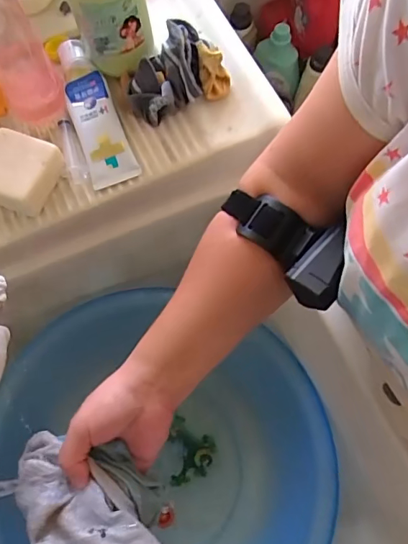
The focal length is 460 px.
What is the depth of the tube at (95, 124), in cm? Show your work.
Endpoints: (63, 42), (119, 184)
Real size ≈ 15.3 cm
Size in the image = √((119 - 63)² + (184 - 42)²) = 153 px
Depth = focal length · real size / size in the image = 460 · 15.3 / 153 = 46.0 cm
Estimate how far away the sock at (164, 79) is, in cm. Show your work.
Endpoints: (197, 31), (139, 117)
Real size ≈ 10.2 cm
Size in the image = √((197 - 139)² + (117 - 31)²) = 104 px
Depth = focal length · real size / size in the image = 460 · 10.2 / 104 = 45.1 cm
